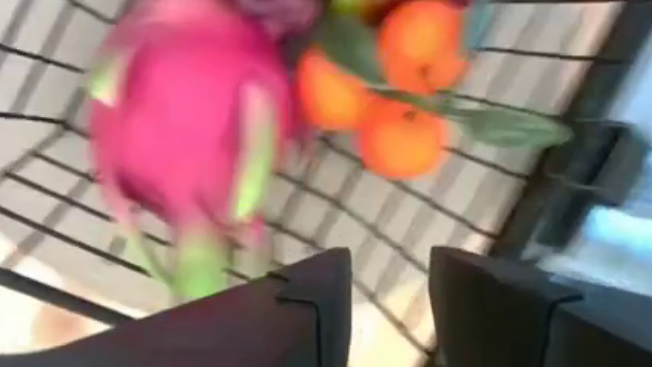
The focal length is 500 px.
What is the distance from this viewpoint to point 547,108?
32.3 centimetres

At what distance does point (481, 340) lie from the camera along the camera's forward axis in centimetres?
7.7

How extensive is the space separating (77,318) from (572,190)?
29.9 centimetres

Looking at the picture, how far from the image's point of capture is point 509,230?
1.073 feet

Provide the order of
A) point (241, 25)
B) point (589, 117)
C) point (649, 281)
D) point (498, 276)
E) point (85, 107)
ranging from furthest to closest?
point (649, 281) → point (589, 117) → point (85, 107) → point (241, 25) → point (498, 276)

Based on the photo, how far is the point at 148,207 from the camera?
0.612 ft

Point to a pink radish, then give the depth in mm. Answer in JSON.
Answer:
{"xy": [191, 104], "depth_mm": 172}

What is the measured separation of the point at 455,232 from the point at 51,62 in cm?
25.1

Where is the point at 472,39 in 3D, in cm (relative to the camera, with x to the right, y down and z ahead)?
(6.5, -6.4, 22.0)

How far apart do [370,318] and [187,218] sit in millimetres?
189

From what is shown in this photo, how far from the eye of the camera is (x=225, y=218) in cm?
17.5

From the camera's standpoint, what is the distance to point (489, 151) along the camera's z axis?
0.32 metres

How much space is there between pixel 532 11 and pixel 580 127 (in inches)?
3.07

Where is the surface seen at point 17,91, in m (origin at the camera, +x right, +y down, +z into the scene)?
(-0.152, -0.045, 0.249)

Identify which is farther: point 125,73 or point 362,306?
point 362,306

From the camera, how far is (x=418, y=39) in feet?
0.70

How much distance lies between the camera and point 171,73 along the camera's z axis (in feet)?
0.56

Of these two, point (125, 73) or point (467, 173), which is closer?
point (125, 73)
